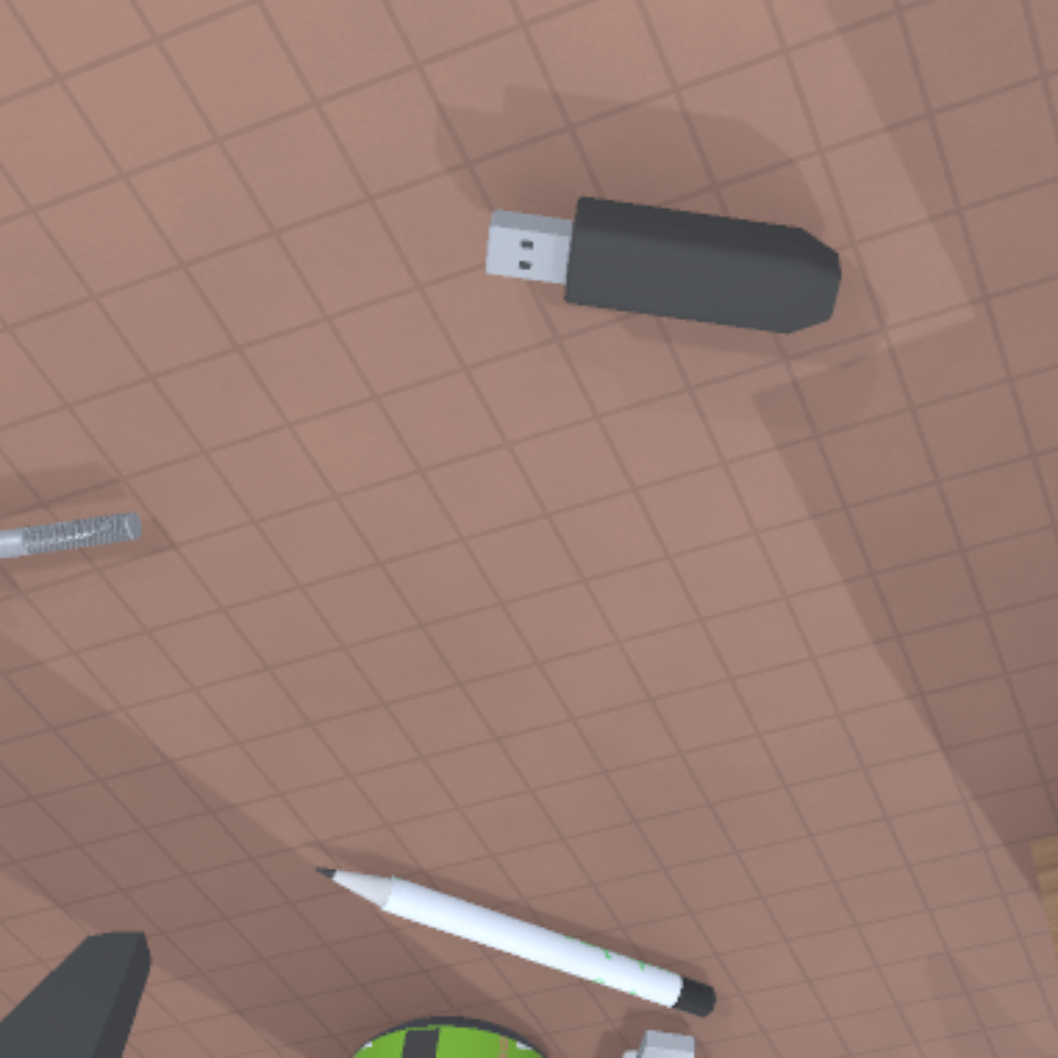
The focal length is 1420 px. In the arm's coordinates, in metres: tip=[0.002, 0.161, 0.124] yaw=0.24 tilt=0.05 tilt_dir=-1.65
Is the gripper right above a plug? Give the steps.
Plug: at (673, 265)
Where the gripper would land: (669, 295)
Gap right in the picture ~ 0.001 m
Gap up in the picture ~ 0.013 m
Picture right, in the arm's axes = (cos(yaw), sin(yaw)) = (cos(0.24), sin(0.24)) = (0.971, 0.238)
Picture up, in the arm's axes = (-sin(yaw), cos(yaw)) = (-0.238, 0.971)
Move = gap right * picture right + gap up * picture up = 0.001 * (0.971, 0.238) + 0.013 * (-0.238, 0.971) = (-0.002, 0.013) m
Goal = tip + move = (0.002, 0.161) + (-0.002, 0.013) = (0.000, 0.174) m
Distance to move = sqrt((-0.002)**2 + 0.013**2) = 0.013 m
Lined up (within 0.02 m)? 0.013 < 0.02, so yes
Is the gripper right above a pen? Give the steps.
Pen: at (529, 942)
Where the gripper would land: (669, 295)
Gap right in the picture ~ -0.026 m
Gap up in the picture ~ -0.162 m
Picture right, in the arm's axes = (cos(yaw), sin(yaw)) = (cos(0.24), sin(0.24)) = (0.971, 0.238)
Picture up, in the arm's axes = (-sin(yaw), cos(yaw)) = (-0.238, 0.971)
Move = gap right * picture right + gap up * picture up = -0.026 * (0.971, 0.238) + (-0.162) * (-0.238, 0.971) = (0.013, -0.163) m
Goal = tip + move = (0.002, 0.161) + (0.013, -0.163) = (0.015, -0.002) m
Distance to move = sqrt(0.013**2 + (-0.163)**2) = 0.164 m
Lined up (within 0.02 m)? 0.164 >= 0.02, so no
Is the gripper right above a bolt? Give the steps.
Bolt: at (12, 542)
Where the gripper would land: (669, 295)
Gap right in the picture ~ -0.112 m
Gap up in the picture ~ -0.050 m
Picture right, in the arm's axes = (cos(yaw), sin(yaw)) = (cos(0.24), sin(0.24)) = (0.971, 0.238)
Picture up, in the arm's axes = (-sin(yaw), cos(yaw)) = (-0.238, 0.971)
Move = gap right * picture right + gap up * picture up = -0.112 * (0.971, 0.238) + (-0.050) * (-0.238, 0.971) = (-0.097, -0.075) m
Goal = tip + move = (0.002, 0.161) + (-0.097, -0.075) = (-0.095, 0.086) m
Distance to move = sqrt((-0.097)**2 + (-0.075)**2) = 0.123 m
Lined up (within 0.02 m)? 0.123 >= 0.02, so no
